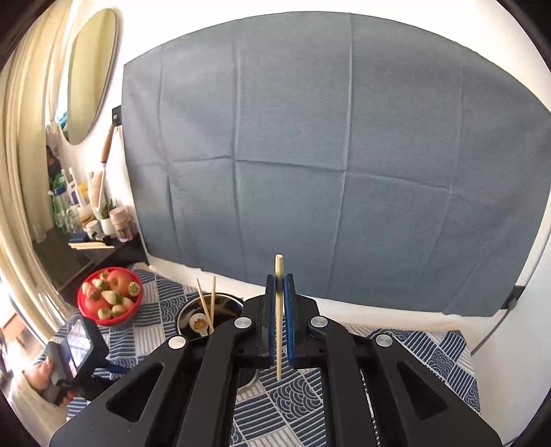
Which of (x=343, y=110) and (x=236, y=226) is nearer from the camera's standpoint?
(x=343, y=110)

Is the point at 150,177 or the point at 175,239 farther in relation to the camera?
the point at 175,239

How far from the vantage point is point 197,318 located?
286 millimetres

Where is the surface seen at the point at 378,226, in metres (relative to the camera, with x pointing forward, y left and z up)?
(0.360, -0.192, 0.004)

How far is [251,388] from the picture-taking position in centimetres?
29.2

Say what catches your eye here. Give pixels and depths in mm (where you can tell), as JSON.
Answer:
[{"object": "white spoon", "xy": [198, 323], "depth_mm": 285}, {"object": "blue cloth", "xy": [327, 154], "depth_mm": 334}, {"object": "cup", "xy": [220, 300], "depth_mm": 295}, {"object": "cluttered shelf", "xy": [90, 220]}]

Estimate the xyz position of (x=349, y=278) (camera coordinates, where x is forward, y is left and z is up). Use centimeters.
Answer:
(43.0, -16.2, -10.7)

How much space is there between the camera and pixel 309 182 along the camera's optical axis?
1.198 ft

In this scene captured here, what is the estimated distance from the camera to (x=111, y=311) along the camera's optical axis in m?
0.325

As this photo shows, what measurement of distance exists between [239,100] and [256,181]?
0.159 metres

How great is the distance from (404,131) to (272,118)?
0.229m

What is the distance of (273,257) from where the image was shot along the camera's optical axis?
0.463m

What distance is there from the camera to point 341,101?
287 millimetres

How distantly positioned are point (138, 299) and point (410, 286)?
1.988 ft

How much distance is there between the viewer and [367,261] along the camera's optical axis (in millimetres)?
398

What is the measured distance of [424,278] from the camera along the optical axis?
37.3 cm

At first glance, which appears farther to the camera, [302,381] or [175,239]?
[175,239]

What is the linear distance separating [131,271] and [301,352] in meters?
0.526
